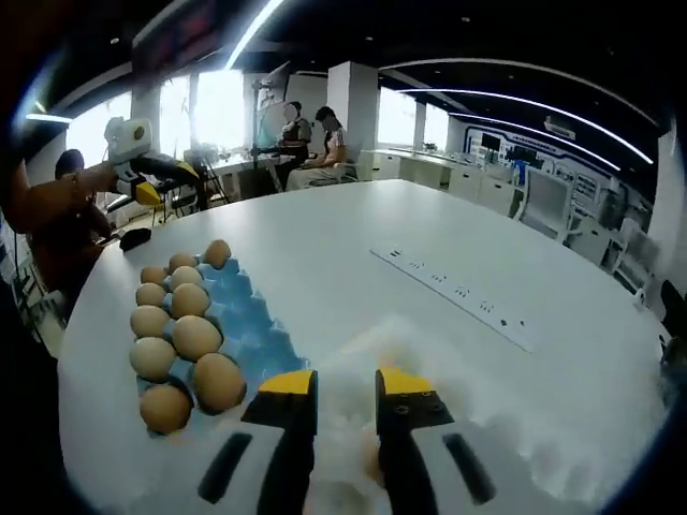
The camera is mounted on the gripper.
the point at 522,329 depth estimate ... 21.4 centimetres
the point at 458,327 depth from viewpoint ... 22.6 centimetres
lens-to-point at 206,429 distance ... 9.3 centimetres
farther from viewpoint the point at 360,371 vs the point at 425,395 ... the point at 360,371
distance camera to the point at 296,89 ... 362.7 centimetres
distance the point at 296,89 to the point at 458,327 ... 520.4 centimetres
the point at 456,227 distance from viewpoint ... 48.9 centimetres
